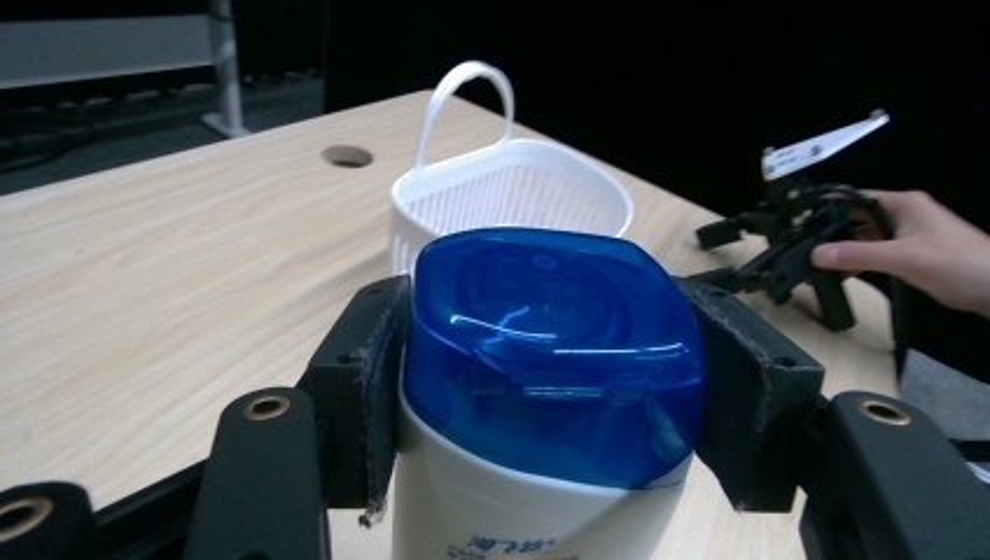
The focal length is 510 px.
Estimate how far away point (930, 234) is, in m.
0.37
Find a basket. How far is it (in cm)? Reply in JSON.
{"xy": [524, 183], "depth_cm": 37.3}
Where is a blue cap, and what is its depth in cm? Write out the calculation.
Pixel: (554, 374)
Opposite edges: (409, 339), (702, 372)
Apparent size = √((702 - 409)² + (372 - 339)²) = 295 px
Real size ≈ 4.6 cm
Distance from the camera = focal length × real size / apparent size = 510 × 4.6 / 295 = 8.0 cm
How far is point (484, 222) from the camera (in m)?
0.37
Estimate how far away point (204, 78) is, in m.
2.00
